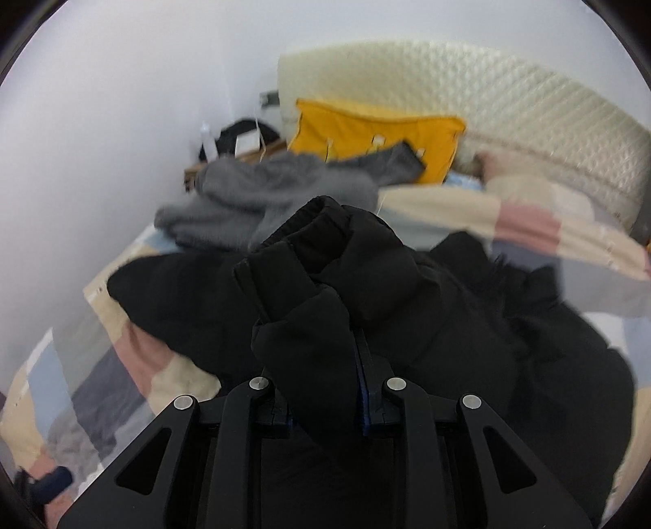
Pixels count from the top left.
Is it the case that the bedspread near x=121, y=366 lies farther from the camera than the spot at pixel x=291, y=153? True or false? False
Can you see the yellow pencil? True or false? False
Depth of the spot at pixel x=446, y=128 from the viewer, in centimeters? 62.2
